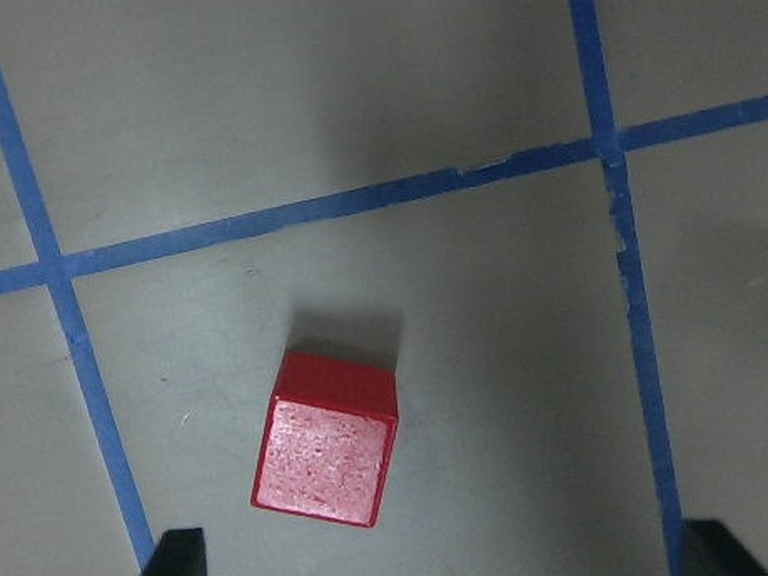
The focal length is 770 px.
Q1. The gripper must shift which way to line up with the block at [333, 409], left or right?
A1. Looks like left.

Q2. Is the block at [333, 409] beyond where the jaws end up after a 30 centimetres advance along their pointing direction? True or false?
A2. false

